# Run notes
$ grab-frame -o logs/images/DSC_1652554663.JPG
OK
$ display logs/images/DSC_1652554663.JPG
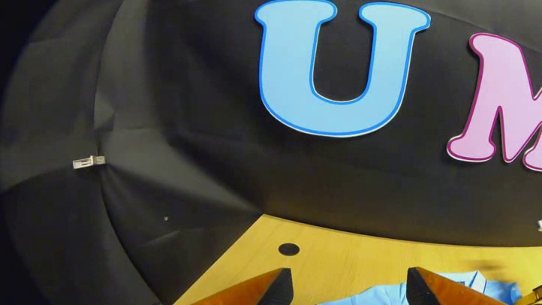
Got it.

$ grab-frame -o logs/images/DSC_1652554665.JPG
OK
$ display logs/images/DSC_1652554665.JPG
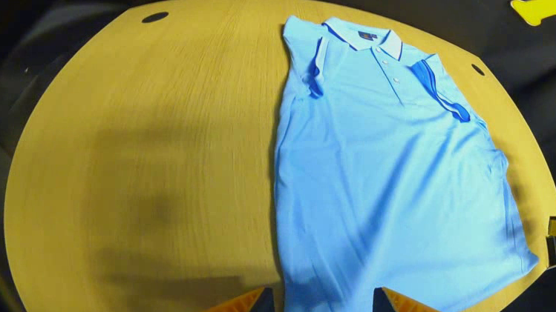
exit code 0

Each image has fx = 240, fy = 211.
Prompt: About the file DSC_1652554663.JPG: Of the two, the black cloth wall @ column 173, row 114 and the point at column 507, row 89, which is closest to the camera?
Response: The point at column 507, row 89.

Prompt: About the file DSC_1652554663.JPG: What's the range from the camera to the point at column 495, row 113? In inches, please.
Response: 11.2 in.

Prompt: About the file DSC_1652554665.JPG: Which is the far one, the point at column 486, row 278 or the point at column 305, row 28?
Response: The point at column 305, row 28.

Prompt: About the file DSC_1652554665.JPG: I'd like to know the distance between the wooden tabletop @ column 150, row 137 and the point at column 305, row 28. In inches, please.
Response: 12.2 in.

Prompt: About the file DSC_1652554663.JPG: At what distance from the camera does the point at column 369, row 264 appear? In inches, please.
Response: 18.7 in.

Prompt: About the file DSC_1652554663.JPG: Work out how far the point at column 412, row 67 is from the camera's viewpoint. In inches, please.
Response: 13.2 in.

